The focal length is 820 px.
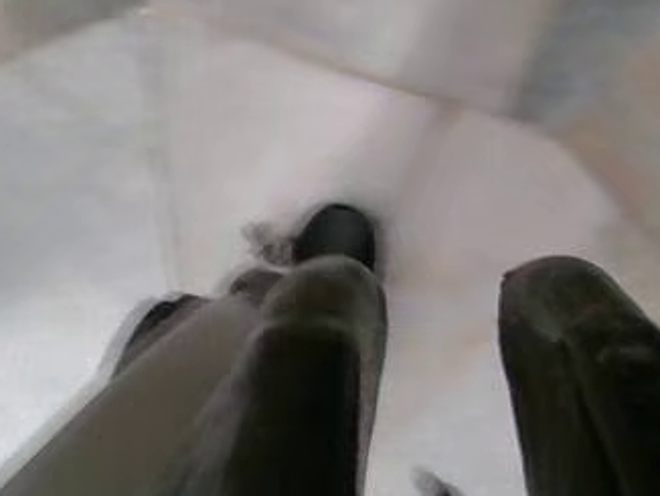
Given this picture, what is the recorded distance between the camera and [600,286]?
8.5cm

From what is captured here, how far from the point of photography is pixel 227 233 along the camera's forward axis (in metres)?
0.647

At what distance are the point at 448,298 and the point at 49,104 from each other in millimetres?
345

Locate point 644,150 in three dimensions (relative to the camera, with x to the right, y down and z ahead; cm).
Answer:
(25.2, -7.7, 63.1)

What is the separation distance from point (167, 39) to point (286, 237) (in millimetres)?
178

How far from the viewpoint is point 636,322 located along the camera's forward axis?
0.245 feet

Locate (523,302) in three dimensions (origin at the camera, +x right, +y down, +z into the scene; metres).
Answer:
(0.024, 0.007, 0.099)

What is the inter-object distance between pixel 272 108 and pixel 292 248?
0.110 metres

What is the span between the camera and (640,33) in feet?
2.035

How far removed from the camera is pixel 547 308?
0.086m

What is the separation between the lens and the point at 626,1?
2.025ft

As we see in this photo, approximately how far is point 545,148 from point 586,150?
3.3 centimetres

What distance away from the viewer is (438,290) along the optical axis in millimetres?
647

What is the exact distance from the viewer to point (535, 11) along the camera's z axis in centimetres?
62.1

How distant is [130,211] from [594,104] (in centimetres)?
37.5

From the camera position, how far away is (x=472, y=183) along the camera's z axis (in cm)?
63.8

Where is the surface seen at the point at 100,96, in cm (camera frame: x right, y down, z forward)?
(-17.6, -11.7, 63.7)

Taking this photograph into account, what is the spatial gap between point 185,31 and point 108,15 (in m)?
0.059
